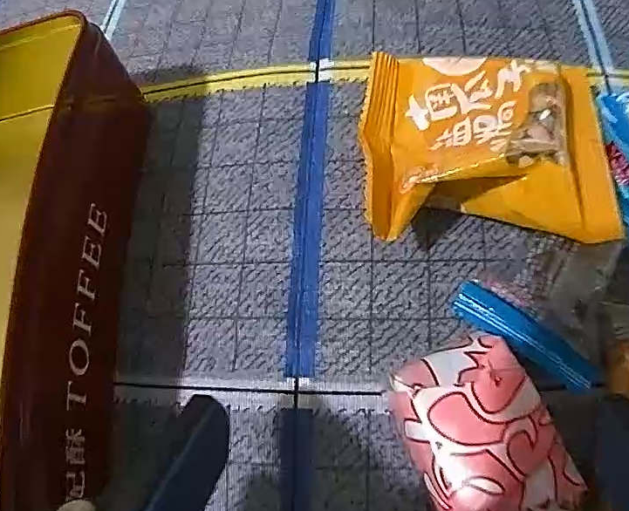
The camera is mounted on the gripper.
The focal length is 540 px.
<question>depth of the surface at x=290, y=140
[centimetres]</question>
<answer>17.5 cm.</answer>
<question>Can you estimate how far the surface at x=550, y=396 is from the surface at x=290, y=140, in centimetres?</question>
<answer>11.3 cm.</answer>
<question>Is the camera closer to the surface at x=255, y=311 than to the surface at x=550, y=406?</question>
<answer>No.</answer>
